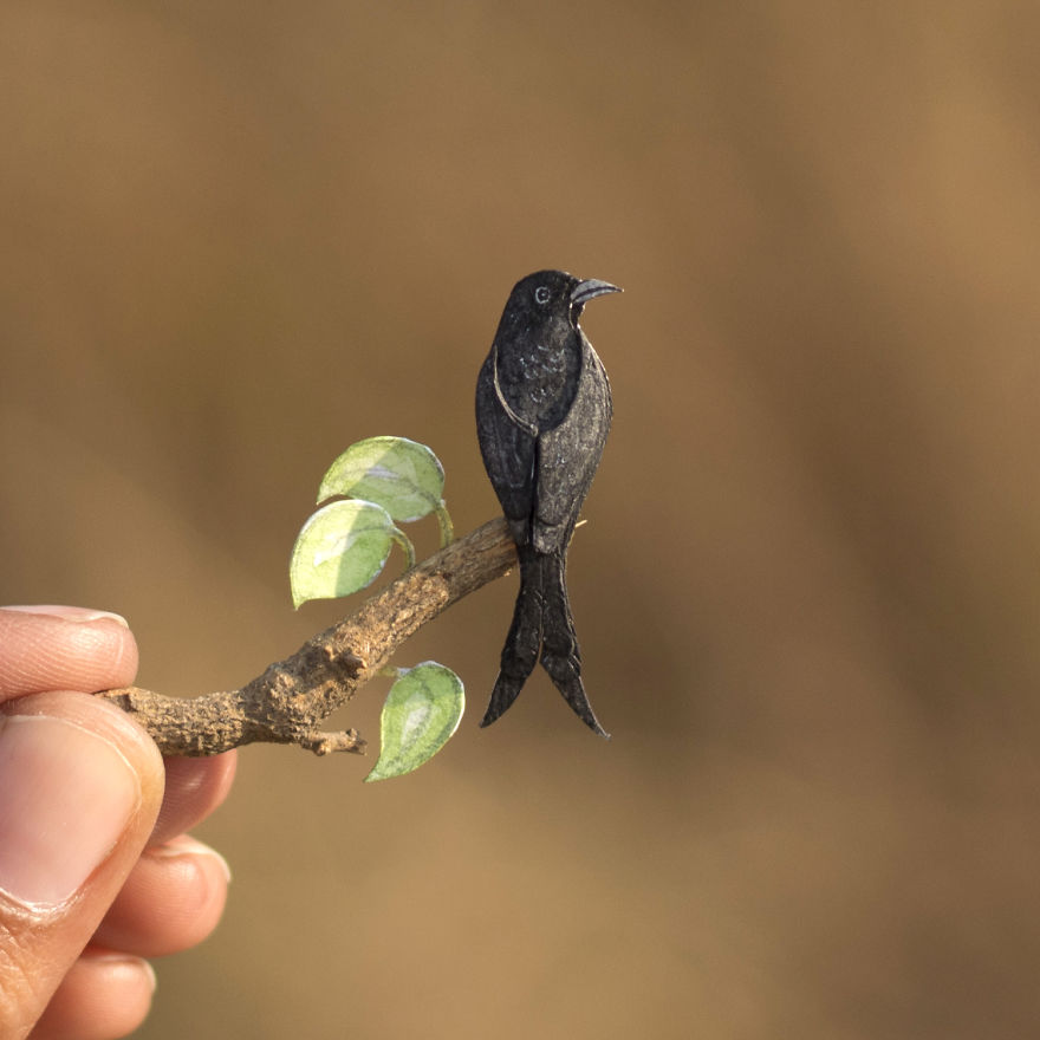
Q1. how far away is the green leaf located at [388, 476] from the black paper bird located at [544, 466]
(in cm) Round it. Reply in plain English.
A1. Best guess: 2 cm.

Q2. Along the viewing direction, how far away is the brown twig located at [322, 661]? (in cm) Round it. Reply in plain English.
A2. Maybe 16 cm.

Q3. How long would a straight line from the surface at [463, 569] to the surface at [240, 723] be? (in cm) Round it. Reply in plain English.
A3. About 3 cm, straight-line.

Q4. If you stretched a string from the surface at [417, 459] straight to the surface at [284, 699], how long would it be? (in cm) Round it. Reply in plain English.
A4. Roughly 3 cm in a straight line.

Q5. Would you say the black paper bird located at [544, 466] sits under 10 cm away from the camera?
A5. no

